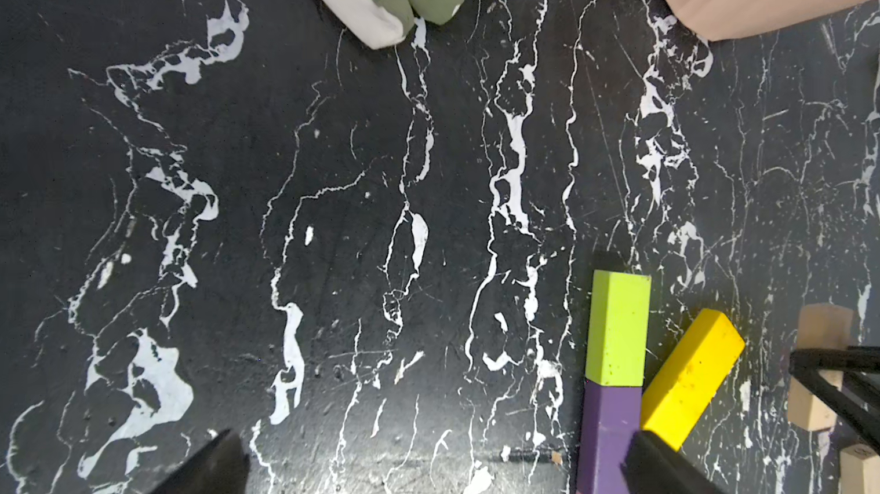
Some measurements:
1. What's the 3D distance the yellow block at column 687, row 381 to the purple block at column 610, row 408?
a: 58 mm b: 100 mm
a
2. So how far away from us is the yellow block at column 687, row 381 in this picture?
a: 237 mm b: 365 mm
a
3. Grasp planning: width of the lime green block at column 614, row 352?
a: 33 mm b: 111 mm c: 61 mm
a
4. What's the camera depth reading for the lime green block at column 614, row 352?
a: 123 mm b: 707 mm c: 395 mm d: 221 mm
d
